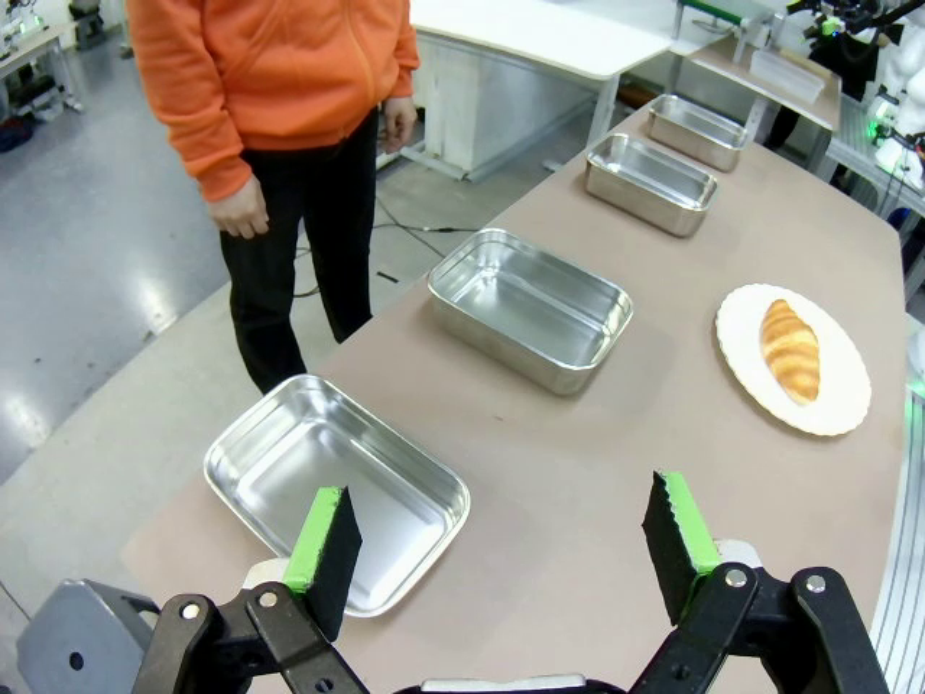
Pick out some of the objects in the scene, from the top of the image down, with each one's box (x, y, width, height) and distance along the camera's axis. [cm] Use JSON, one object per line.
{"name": "white table", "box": [410, 0, 305, 147], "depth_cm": 120.0}
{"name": "rectangular metal tray", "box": [649, 94, 98, 78], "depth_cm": 75.9}
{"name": "rectangular metal tray", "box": [585, 134, 132, 103], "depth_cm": 72.7}
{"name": "rectangular metal tray", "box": [429, 228, 204, 167], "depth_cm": 54.2}
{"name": "white plate", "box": [715, 285, 157, 150], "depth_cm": 49.0}
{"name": "croissant", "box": [760, 299, 61, 106], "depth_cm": 50.5}
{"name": "rectangular metal tray", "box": [205, 376, 265, 241], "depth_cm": 42.9}

